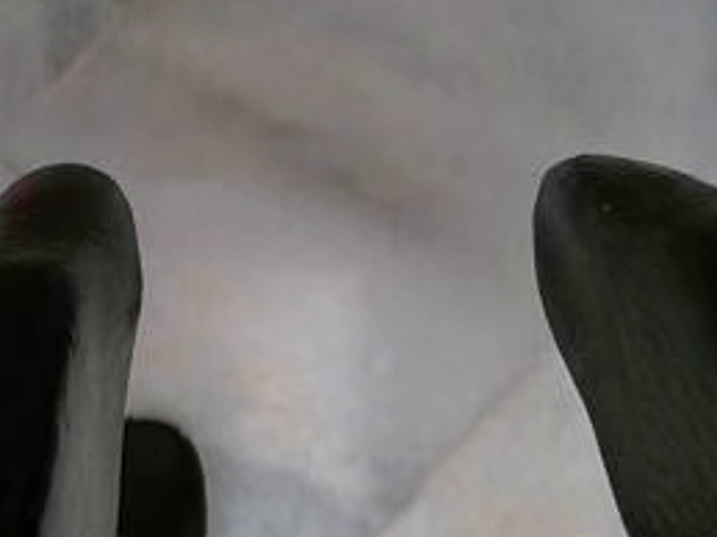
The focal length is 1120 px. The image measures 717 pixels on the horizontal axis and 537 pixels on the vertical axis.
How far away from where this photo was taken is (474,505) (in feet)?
2.22

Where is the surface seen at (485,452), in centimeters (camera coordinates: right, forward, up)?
(7.1, 67.8, -10.4)

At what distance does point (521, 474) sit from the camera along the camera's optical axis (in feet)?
2.23

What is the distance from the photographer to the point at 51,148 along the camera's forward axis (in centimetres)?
65.5

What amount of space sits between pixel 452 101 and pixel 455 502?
236mm

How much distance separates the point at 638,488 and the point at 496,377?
23.50 inches

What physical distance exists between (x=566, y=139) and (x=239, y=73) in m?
0.20

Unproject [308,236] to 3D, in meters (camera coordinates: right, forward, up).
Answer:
(-0.031, 0.674, 0.019)

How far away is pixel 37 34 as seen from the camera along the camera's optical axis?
0.66 m

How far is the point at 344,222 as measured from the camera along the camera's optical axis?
67.7 centimetres

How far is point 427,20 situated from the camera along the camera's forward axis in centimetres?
69.8

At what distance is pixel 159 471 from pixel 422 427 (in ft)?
0.51

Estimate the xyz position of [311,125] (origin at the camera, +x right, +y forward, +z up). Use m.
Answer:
(-0.030, 0.680, 0.087)

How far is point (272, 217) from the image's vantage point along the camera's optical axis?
672 millimetres

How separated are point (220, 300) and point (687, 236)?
593mm

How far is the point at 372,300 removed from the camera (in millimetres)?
676

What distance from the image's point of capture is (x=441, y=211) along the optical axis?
686mm

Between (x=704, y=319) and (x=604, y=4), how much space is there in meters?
0.68
